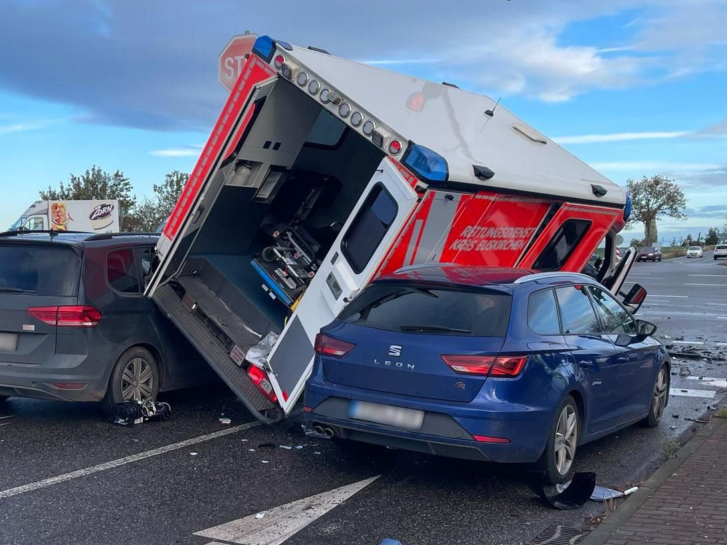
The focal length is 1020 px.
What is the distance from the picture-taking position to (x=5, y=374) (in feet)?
28.6

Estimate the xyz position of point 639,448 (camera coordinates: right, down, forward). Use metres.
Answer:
(2.36, 1.51, 8.79)

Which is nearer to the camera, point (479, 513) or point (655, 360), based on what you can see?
point (479, 513)

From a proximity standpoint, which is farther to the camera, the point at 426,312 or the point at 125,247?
the point at 125,247

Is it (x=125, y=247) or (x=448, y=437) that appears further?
(x=125, y=247)

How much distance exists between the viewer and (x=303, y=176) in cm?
1034

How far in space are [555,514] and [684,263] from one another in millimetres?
73662

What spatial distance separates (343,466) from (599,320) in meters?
2.37

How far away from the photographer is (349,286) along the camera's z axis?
25.4 ft

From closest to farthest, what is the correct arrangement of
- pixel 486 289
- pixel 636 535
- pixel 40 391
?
pixel 636 535 < pixel 486 289 < pixel 40 391

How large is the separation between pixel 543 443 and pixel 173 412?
4.33 metres

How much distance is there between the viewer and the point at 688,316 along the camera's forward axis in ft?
73.7

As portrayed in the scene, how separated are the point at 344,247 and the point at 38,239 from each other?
3039mm

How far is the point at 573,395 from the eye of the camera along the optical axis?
7.31 metres

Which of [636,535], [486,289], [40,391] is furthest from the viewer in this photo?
[40,391]

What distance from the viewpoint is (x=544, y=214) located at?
11.0m

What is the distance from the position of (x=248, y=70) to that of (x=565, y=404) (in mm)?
3711

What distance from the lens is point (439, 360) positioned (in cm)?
677

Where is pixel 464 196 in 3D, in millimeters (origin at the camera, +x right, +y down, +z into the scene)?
(857, -651, 8768)

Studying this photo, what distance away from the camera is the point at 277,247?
32.8 feet

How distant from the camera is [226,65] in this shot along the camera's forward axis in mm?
8883

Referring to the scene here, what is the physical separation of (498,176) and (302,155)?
2.00 m

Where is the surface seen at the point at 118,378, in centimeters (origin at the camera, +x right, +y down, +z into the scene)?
(-217, 94, 897)
